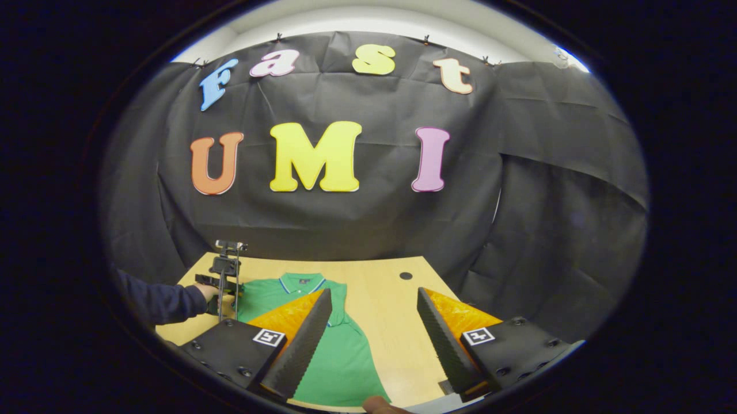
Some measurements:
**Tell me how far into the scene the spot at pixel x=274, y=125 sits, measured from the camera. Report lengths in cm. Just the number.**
60.1

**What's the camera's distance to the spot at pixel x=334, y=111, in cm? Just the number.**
62.8

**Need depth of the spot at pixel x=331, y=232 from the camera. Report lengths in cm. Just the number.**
74.9

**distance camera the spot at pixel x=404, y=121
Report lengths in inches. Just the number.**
26.4

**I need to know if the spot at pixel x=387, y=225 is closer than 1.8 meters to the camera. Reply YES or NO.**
YES.

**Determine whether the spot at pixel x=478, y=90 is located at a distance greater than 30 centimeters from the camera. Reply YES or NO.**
YES.

